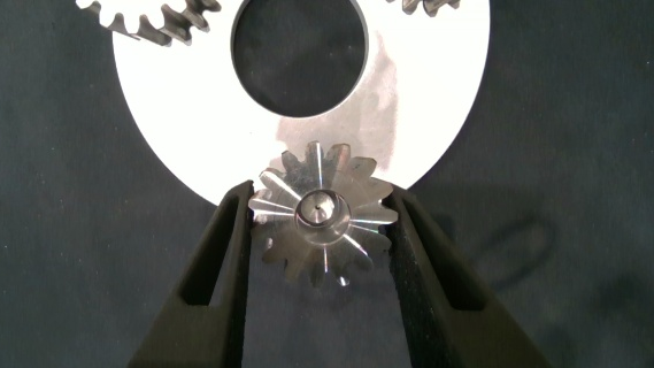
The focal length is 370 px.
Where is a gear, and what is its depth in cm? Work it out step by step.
Location: (321, 213)
Opposite edges: (309, 142), (336, 280)
Size in pixels = √((336 − 309)² + (280 − 142)²) = 141 px
Physical size ≈ 4.2 cm
Distance = focal length × physical size / size in pixels = 370 × 4.2 / 141 = 11.0 cm
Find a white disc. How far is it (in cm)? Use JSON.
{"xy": [215, 136], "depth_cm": 14.5}
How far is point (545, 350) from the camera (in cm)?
18.0
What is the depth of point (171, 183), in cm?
15.6
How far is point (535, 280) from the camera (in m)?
0.170
